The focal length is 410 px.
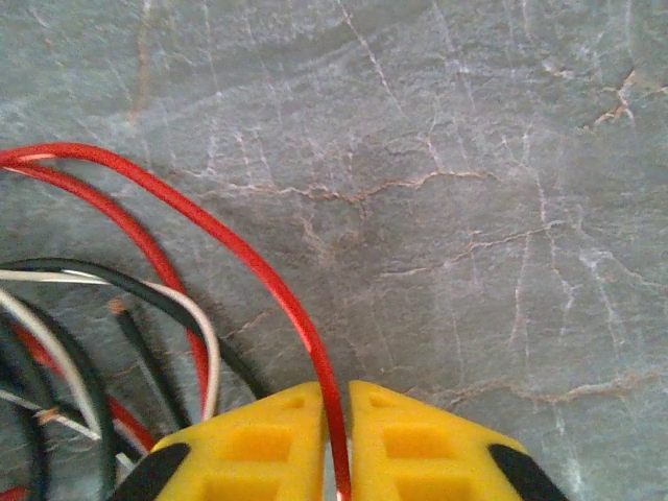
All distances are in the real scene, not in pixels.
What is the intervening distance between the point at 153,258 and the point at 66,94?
4.2 cm

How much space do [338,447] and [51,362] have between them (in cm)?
6.8

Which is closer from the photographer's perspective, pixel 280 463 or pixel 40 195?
pixel 280 463

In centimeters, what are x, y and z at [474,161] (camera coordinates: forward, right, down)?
(9.1, 3.1, -1.9)

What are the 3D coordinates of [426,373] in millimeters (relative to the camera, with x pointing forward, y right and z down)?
(97, 21, 30)

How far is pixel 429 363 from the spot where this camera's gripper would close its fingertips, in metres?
0.023

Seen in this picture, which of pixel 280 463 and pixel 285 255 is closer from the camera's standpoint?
pixel 280 463

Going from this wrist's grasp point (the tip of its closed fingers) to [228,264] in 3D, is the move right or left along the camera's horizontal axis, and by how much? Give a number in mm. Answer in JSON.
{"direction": "left", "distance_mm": 26}

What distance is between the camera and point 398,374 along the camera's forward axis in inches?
3.84

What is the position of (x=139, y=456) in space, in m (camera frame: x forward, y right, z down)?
(0.098, -0.048, 0.051)

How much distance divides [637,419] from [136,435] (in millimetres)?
121

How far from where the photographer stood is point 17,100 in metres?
0.092

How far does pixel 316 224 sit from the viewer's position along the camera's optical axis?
94 mm

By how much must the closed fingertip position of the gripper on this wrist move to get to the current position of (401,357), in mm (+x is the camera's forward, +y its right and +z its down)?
(4, 15, -9)

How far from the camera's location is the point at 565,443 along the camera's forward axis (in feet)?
0.324

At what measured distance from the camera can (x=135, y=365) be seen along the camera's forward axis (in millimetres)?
99

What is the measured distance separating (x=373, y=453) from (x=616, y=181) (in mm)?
80

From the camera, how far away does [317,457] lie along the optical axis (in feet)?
0.214

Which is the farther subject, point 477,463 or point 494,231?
point 494,231

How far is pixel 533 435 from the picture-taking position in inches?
3.88

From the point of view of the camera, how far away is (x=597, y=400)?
97 mm

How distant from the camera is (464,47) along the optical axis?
0.089 metres

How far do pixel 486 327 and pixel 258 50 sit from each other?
0.082 metres

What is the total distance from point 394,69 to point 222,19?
0.129 feet

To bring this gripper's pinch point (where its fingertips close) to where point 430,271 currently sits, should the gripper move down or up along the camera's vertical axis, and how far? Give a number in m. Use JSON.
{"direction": "up", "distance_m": 0.029}
